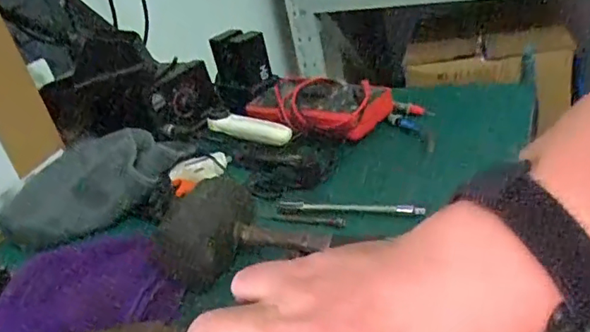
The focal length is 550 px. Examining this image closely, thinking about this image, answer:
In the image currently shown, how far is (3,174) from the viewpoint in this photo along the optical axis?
596 millimetres

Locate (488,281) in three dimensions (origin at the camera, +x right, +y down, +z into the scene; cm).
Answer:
(6.9, 4.1, 19.6)

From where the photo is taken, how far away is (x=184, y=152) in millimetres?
678

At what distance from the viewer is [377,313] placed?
202 millimetres

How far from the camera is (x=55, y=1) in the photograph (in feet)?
2.875

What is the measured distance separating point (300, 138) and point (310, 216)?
139 mm

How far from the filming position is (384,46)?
1768mm

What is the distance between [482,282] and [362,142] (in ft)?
1.442

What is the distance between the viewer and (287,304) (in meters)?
0.220

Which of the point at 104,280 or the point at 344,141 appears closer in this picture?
the point at 104,280

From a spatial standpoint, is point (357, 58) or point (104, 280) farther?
point (357, 58)

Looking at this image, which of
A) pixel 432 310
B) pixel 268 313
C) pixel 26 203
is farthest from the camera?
pixel 26 203

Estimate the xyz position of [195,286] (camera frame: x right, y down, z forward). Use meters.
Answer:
(-0.082, 0.099, 0.448)

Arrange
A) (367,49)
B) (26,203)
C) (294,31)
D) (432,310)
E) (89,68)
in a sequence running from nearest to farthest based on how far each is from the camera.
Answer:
(432,310), (26,203), (89,68), (294,31), (367,49)

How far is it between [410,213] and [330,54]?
4.661 ft

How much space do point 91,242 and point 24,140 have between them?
0.222 meters

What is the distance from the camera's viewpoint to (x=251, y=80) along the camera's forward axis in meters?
0.777

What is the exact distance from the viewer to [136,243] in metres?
0.511

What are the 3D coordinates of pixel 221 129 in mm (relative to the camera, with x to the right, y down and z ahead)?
(-91, -45, 678)

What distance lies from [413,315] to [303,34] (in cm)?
151.8

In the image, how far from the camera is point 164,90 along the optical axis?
0.710 m

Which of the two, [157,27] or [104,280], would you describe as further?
[157,27]

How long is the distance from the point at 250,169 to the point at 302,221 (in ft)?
0.413
